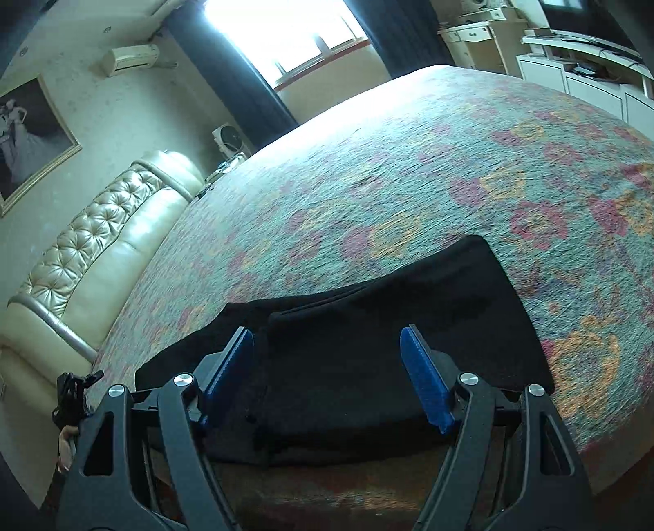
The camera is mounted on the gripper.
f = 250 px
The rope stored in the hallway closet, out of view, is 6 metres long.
Query: Please report the distance between the lens and the spot at (196, 295). I need it in cm.
Result: 54.9 centimetres.
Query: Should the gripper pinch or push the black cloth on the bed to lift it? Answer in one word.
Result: Pinch
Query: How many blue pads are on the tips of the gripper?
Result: There are two blue pads on the gripper tips.
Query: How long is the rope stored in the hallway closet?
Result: The rope in the hallway closet is 6 metres long.
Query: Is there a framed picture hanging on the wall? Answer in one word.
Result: Yes
